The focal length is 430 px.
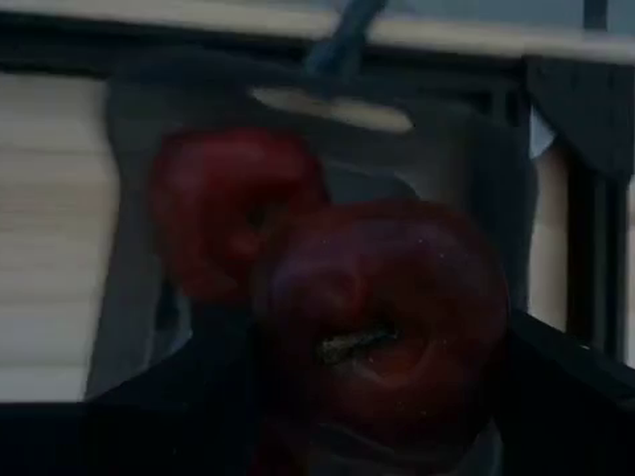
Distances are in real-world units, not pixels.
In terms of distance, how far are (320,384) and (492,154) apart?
0.542ft

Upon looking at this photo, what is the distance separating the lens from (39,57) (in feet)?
0.608

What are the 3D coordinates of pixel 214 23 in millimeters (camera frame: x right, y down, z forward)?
(-46, -96, 194)

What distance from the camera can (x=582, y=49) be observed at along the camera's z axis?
22.2 cm

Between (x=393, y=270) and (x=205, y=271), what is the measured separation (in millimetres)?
81

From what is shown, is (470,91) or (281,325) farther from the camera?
(470,91)

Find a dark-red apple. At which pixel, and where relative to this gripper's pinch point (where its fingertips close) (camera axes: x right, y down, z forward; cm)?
(385, 304), offset (-0.2, -0.6, -2.5)

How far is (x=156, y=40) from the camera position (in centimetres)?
18.8

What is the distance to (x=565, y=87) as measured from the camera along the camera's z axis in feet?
0.672

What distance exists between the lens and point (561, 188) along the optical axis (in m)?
0.224

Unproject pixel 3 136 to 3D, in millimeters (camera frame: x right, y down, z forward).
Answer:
(-141, -45, 198)

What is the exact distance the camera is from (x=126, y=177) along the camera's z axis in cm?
20.0

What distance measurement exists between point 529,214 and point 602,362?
0.160m

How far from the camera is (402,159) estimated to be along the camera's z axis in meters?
0.207

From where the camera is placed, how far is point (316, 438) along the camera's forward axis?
0.087 meters

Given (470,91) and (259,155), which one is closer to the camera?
(259,155)

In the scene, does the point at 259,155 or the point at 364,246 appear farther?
the point at 259,155

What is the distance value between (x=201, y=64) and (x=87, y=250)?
99 mm
